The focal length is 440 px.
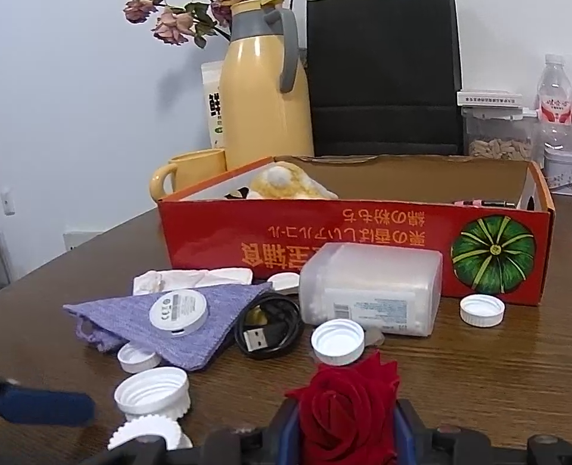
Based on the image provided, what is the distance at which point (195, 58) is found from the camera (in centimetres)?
95.4

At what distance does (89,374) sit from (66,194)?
3.963 ft

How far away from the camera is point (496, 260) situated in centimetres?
27.4

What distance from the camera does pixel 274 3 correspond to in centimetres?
60.7

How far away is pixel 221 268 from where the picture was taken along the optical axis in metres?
0.385

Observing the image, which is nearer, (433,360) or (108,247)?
(433,360)

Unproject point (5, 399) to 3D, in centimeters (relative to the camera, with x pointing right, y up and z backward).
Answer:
(-13.9, -7.2, -17.1)

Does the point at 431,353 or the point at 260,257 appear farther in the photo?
the point at 260,257

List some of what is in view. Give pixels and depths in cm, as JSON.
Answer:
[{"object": "red cardboard box", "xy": [356, 223], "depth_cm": 31.3}, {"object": "yellow jug", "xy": [266, 90], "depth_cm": 62.3}, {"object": "yellow plush toy", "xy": [286, 185], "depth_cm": 39.9}]

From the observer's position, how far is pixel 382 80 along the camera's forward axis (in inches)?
26.71

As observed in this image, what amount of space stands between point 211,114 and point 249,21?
0.193 metres

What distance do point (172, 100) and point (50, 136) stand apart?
540mm

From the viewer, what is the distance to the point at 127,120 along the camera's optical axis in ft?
3.595

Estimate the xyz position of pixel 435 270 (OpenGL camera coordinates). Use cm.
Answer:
(9.0, -2.2, -25.7)

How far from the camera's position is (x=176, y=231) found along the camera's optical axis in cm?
39.3

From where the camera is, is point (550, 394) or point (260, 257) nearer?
point (550, 394)

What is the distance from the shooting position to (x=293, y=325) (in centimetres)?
26.6

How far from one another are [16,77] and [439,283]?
1.571 m
